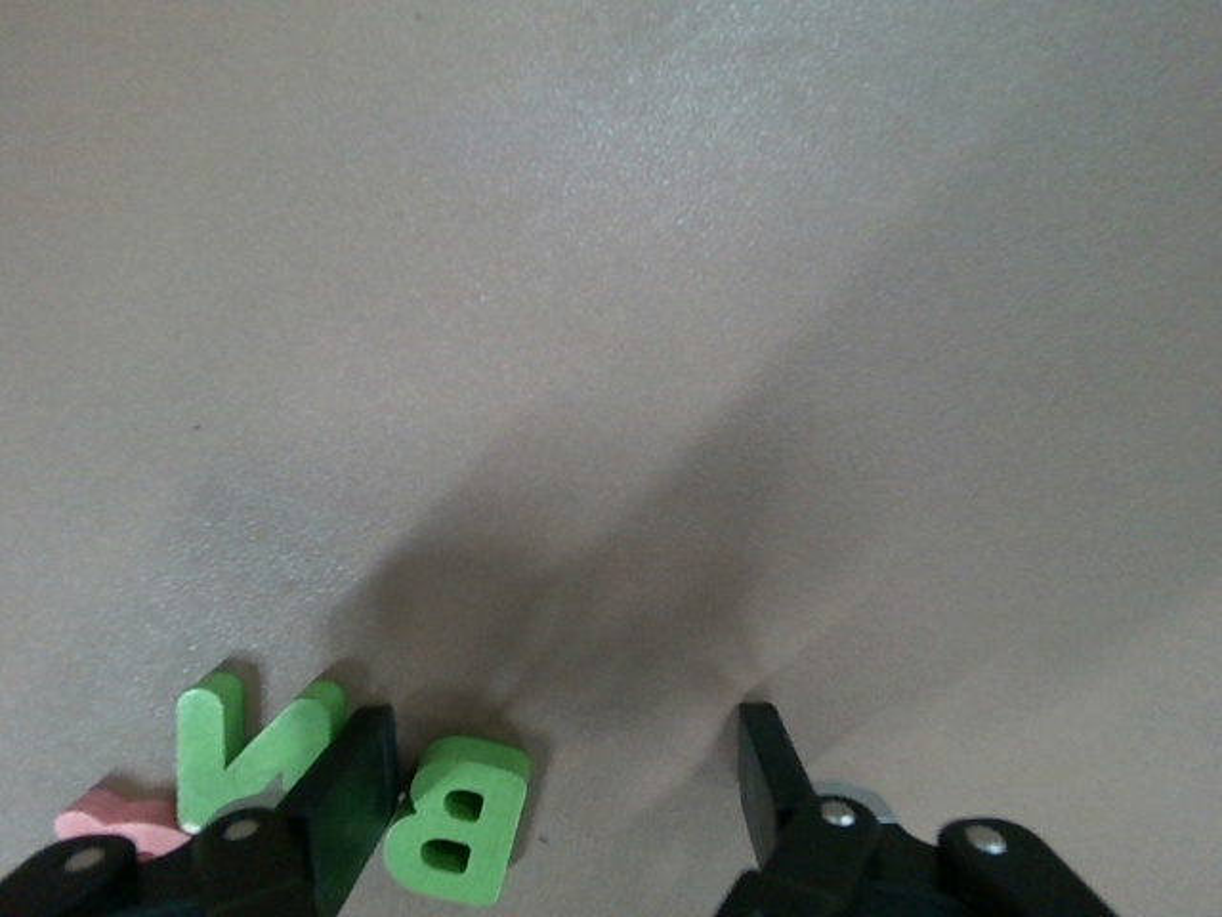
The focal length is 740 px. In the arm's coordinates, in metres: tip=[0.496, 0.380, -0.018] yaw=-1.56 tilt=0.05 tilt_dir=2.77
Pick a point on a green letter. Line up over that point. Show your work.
Green letter: at (447, 849)
Spot straight below the gripper: (566, 730)
Offset right in the picture ≈ -0.023 m
Offset up in the picture ≈ -0.016 m
Picture right, in the arm's axes = (cos(yaw), sin(yaw)) = (cos(-1.56), sin(-1.56)) = (0.011, -1.000)
Picture up, in the arm's axes = (-sin(yaw), cos(yaw)) = (1.000, 0.011)
Move = offset right · picture right + offset up · picture up = -0.023 · (0.011, -1.000) + (-0.016) · (1.000, 0.011) = (-0.016, 0.023) m
Goal = tip + move = (0.496, 0.380) + (-0.016, 0.023) = (0.480, 0.403) m
Length of the move = √((-0.016)² + 0.023²) = 0.028 m
Already lined up (within 0.02 m)? 0.028 ≥ 0.02, so no
